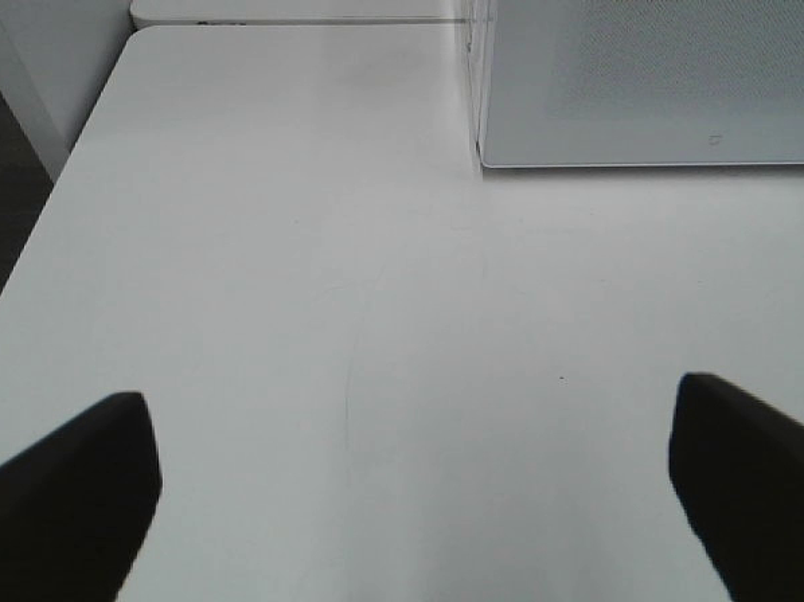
Test item: indicate whether the microwave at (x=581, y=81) is located left or right of the gripper.
Hmm, right.
Along the approach axis only, how far from the fingertips to the microwave?
About 0.389 metres, forward only.
From the end effector's own viewpoint, up or down to point at the microwave?
Up, as the camera sees it.
